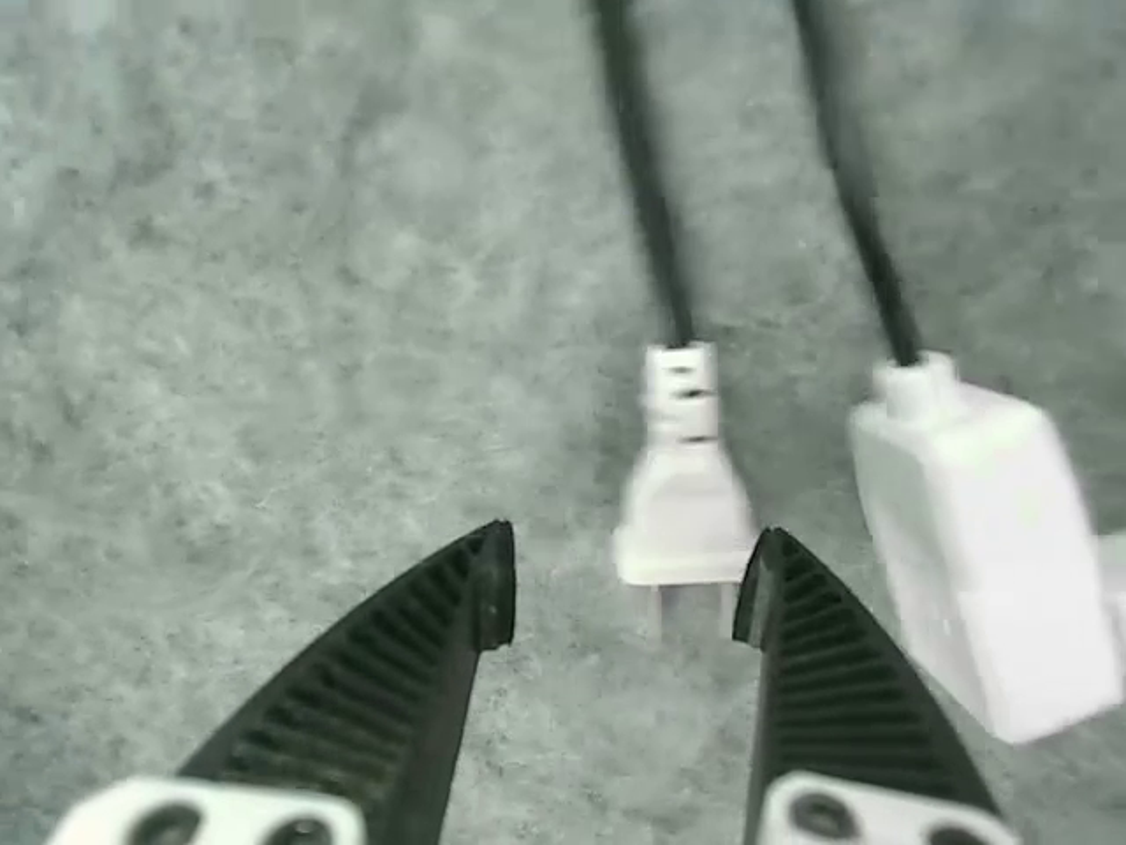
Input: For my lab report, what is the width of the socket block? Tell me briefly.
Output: 1.3 inches or so.
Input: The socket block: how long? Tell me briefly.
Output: Looks like 2.3 inches.
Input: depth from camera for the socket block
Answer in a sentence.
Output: I'd estimate 4.3 inches.
